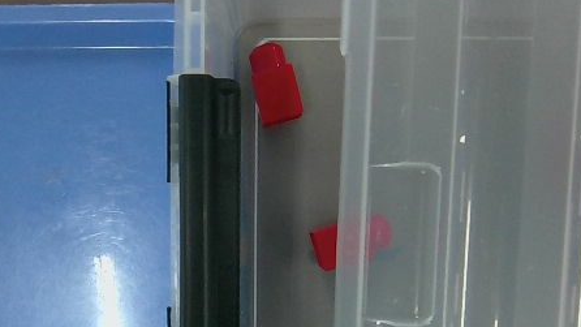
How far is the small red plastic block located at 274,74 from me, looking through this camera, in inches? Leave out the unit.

17.2

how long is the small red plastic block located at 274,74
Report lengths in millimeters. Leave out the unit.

60

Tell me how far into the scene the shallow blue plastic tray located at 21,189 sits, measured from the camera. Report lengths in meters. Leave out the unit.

0.487

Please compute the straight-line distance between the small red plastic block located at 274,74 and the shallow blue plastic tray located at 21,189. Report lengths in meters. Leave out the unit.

0.220

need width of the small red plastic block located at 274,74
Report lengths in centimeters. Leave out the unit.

3.2

